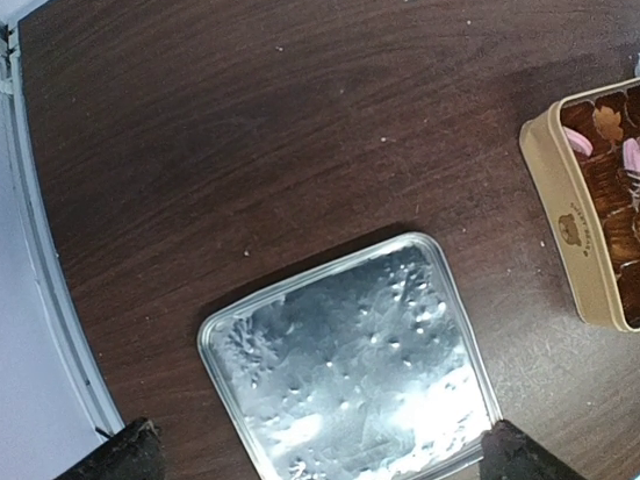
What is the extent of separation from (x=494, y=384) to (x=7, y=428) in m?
0.369

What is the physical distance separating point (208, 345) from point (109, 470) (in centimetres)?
20.6

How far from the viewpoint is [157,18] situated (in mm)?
289

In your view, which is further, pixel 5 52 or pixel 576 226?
pixel 5 52

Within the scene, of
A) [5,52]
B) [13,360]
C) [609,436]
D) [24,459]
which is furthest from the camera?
[5,52]

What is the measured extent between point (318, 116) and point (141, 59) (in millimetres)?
163

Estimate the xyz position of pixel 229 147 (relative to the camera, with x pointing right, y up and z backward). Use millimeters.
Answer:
(-67, 69, -281)

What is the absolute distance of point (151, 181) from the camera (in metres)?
0.278

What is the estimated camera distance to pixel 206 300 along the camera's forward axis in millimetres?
273

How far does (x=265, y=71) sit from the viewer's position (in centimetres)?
28.6

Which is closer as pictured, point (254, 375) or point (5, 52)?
point (254, 375)

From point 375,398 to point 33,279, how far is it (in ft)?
1.029

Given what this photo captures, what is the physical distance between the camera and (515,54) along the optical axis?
0.292 meters

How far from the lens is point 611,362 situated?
275 mm

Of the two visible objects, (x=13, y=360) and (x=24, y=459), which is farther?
(x=13, y=360)

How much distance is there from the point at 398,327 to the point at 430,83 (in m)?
0.191

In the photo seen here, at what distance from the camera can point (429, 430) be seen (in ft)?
0.873

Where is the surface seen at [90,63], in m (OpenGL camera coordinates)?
(-0.205, 0.159, -0.285)

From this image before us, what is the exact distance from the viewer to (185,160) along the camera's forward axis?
0.280m

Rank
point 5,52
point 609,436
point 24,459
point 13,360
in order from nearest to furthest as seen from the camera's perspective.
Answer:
point 24,459 < point 13,360 < point 609,436 < point 5,52

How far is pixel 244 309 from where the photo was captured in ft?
0.886

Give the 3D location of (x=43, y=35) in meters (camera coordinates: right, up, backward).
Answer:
(-0.275, 0.205, -0.288)

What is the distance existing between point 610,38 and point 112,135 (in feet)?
1.614
